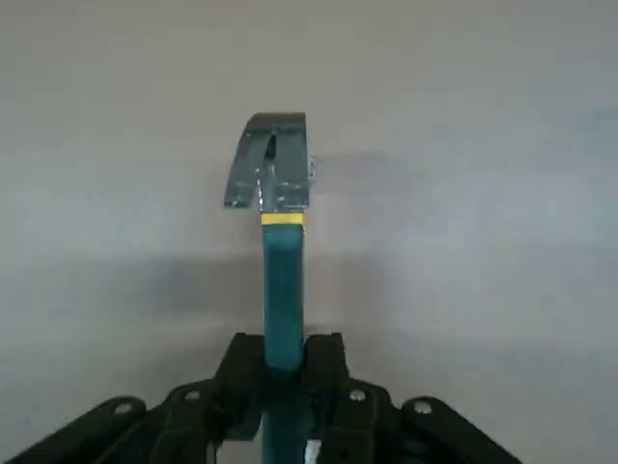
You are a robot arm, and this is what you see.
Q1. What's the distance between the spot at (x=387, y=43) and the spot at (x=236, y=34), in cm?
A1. 8.6 centimetres.

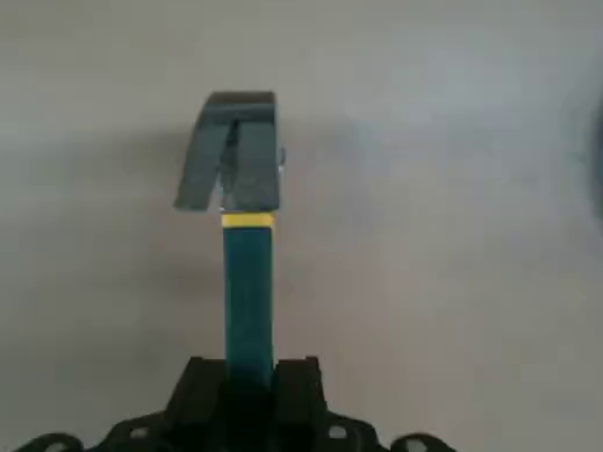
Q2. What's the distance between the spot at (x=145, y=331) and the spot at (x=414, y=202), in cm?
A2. 22.2 centimetres.

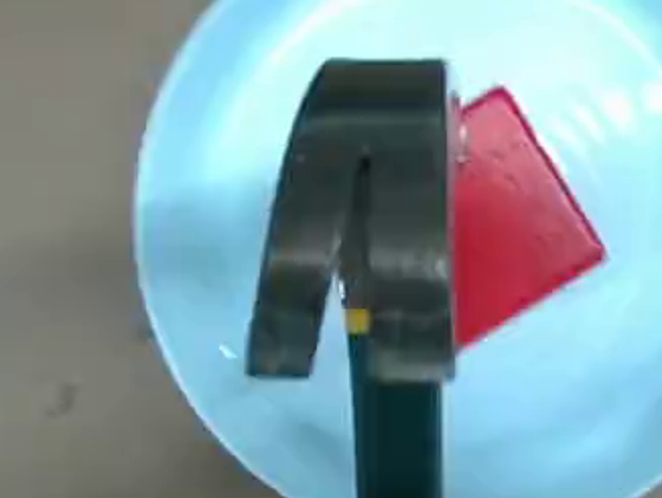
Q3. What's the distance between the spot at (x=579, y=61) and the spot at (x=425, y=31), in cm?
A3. 4.6 centimetres.

